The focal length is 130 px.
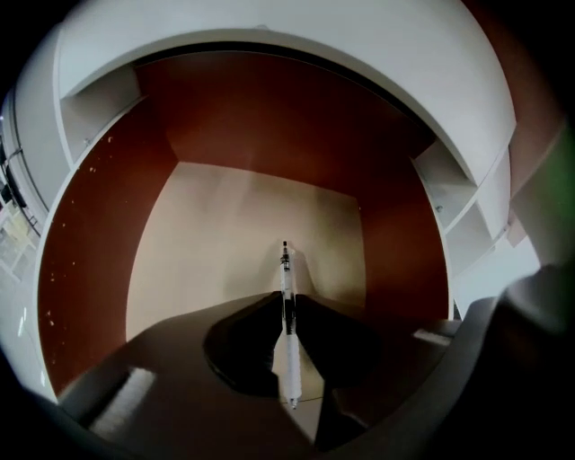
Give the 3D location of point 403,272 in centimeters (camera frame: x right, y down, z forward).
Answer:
(11.5, 4.4, 10.6)

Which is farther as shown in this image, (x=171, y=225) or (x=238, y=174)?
(x=238, y=174)

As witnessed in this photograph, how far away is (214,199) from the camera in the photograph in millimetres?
148

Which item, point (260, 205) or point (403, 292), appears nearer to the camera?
point (403, 292)

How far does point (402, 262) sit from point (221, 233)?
0.19 meters

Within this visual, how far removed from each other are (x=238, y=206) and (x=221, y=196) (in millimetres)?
25

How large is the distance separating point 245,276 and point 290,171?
133 mm

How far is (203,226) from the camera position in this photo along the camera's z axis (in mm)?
135

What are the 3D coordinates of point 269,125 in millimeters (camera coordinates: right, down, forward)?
(-15, -95, 107)

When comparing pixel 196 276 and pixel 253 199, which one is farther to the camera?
pixel 253 199

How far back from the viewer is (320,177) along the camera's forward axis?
168 millimetres

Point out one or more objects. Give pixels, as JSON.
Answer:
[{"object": "pen", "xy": [287, 269]}, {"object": "open drawer", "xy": [99, 234]}]

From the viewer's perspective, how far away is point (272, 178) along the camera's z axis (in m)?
0.18

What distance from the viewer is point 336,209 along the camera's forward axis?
0.600ft

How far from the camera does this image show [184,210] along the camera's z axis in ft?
0.44

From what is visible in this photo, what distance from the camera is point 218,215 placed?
5.64 inches

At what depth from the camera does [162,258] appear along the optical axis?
112 millimetres

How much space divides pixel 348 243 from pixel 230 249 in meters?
0.14
